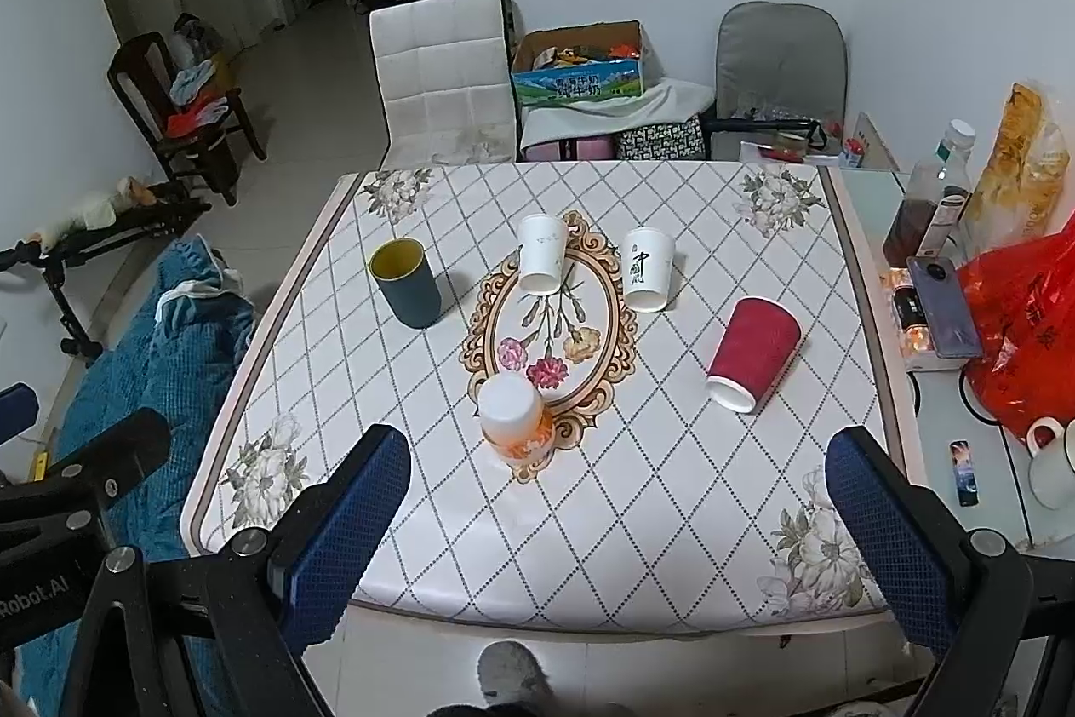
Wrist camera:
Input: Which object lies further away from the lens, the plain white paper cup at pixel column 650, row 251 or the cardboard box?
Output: the cardboard box
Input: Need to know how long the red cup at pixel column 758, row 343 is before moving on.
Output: around 0.126 m
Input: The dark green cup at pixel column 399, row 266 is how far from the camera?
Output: around 0.622 m
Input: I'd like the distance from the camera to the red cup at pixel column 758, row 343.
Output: around 0.543 m
